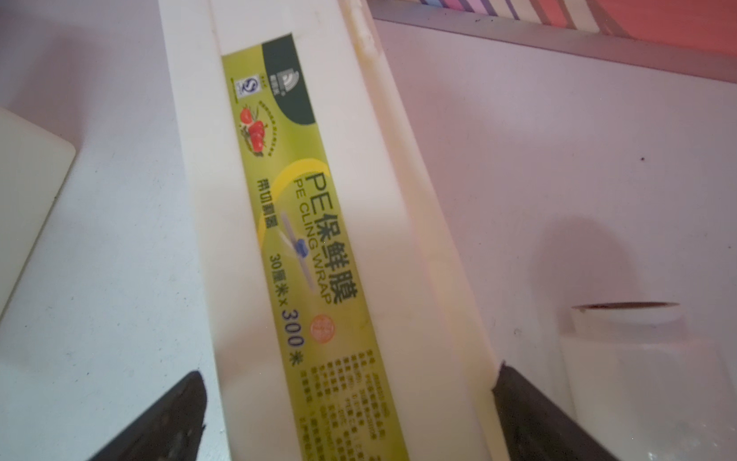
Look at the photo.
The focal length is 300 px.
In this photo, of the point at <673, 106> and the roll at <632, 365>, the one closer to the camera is the roll at <632, 365>.
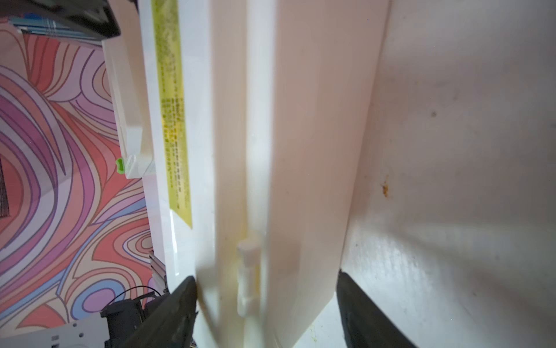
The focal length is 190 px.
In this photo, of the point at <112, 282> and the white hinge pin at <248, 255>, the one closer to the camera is the white hinge pin at <248, 255>.
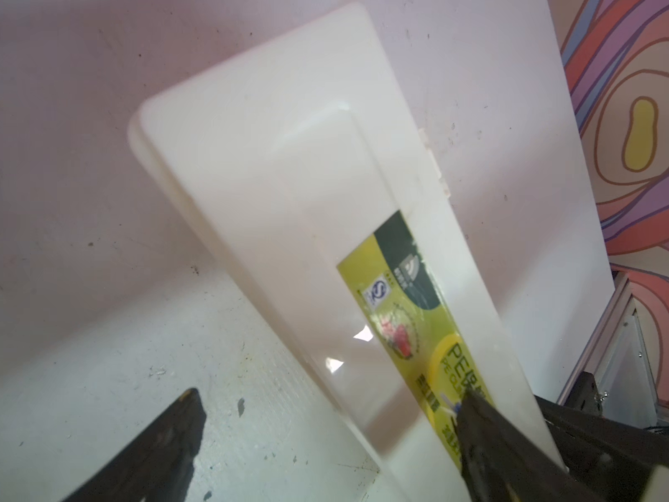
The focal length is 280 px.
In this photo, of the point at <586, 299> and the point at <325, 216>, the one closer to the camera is the point at <325, 216>.
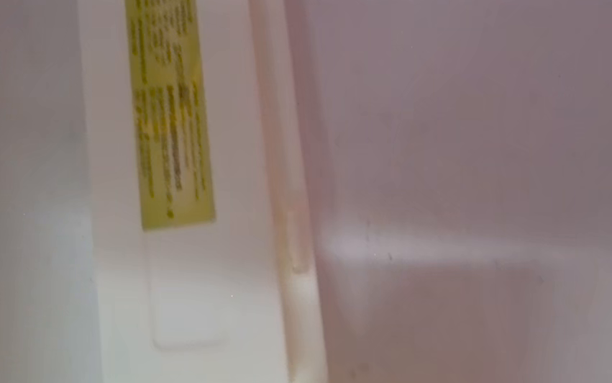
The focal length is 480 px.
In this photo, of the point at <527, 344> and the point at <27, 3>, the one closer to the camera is the point at <527, 344>.
